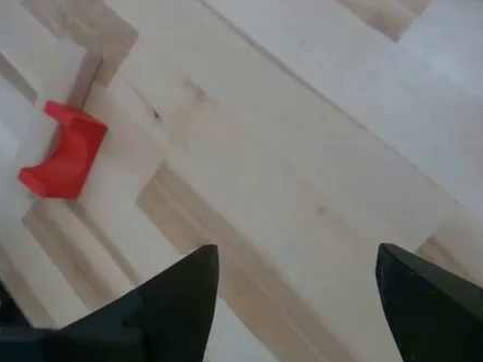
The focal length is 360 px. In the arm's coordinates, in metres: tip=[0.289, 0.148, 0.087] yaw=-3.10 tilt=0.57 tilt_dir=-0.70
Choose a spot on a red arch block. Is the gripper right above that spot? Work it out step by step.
Red arch block: pixel (55, 179)
Where the gripper would land: (358, 236)
Error right in the picture ≈ -0.205 m
Error up in the picture ≈ 0.036 m
Picture right, in the arm's axes = (cos(yaw), sin(yaw)) = (cos(-3.10), sin(-3.10)) = (-0.999, -0.042)
Picture up, in the arm's axes = (-sin(yaw), cos(yaw)) = (0.042, -0.999)
Move = error right × picture right + error up × picture up = -0.205 × (-0.999, -0.042) + 0.036 × (0.042, -0.999) = (0.206, -0.027) m
New position = tip + move = (0.289, 0.148) + (0.206, -0.027) = (0.495, 0.121) m
Distance to move = √(0.206² + (-0.027)²) = 0.208 m
Lined up (within 0.02 m)? 0.208 ≥ 0.02, so no
